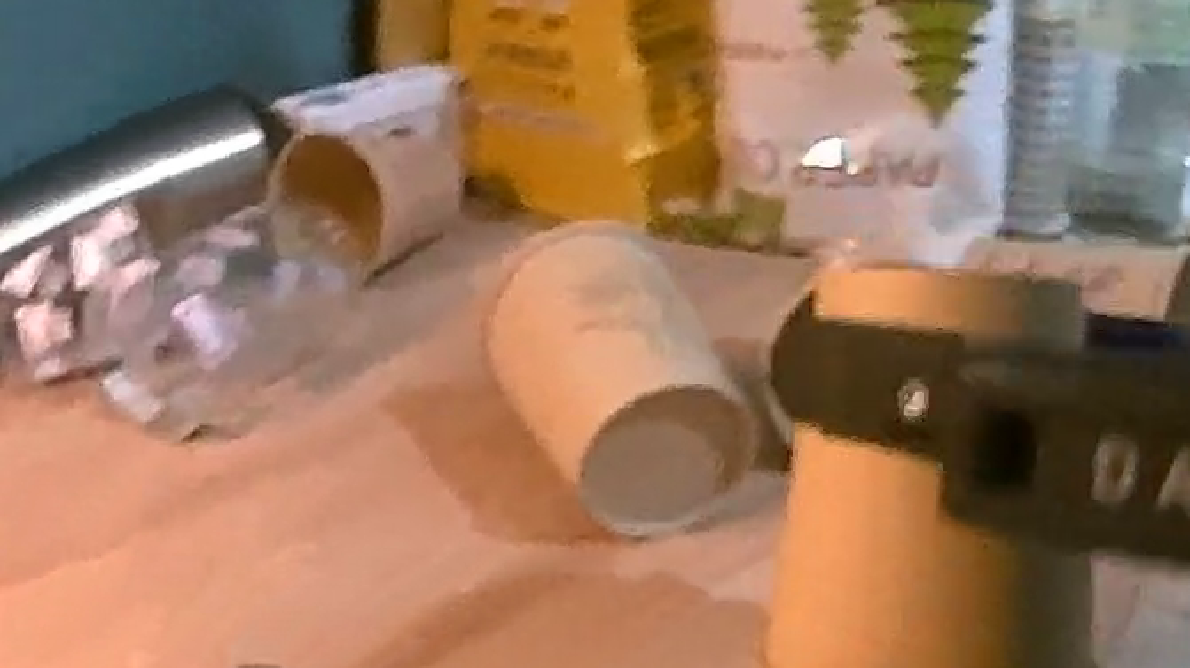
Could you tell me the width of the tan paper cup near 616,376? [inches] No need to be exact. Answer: 2 inches.
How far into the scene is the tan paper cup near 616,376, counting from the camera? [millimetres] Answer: 291 millimetres.
